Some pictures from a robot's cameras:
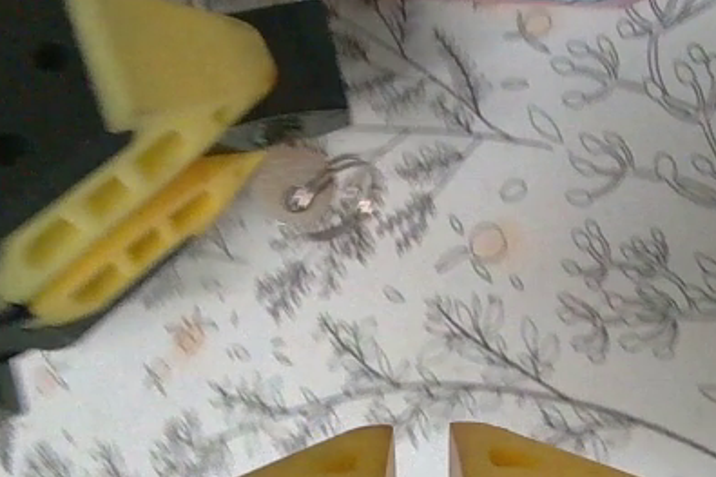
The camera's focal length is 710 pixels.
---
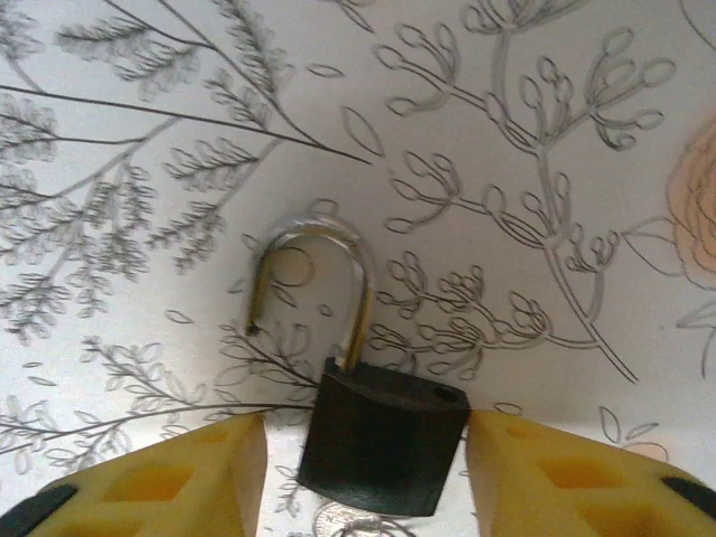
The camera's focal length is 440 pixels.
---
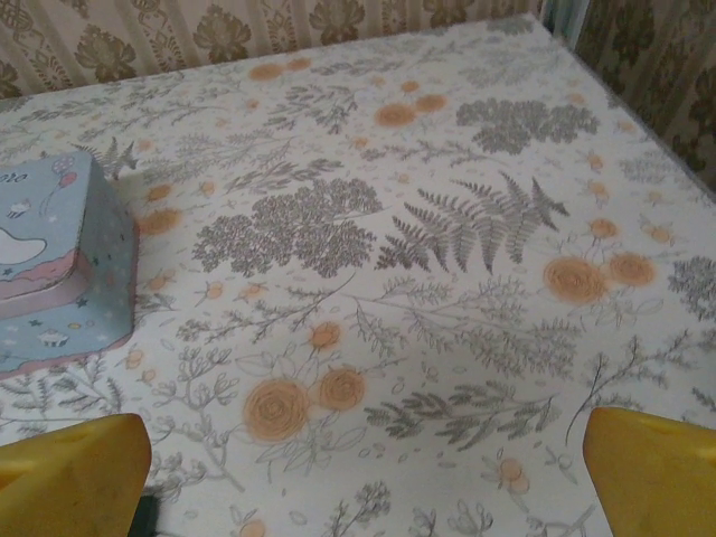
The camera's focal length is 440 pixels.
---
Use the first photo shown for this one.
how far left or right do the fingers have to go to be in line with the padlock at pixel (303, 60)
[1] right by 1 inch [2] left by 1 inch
[2] left by 1 inch
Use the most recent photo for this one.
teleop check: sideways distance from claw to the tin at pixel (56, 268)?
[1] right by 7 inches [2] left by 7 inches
[2] left by 7 inches
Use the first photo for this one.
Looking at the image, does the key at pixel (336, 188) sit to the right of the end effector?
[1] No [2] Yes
[1] No
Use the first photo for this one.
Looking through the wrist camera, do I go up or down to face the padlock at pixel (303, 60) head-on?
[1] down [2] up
[2] up
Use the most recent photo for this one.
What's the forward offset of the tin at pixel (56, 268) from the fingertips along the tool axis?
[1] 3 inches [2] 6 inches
[2] 6 inches
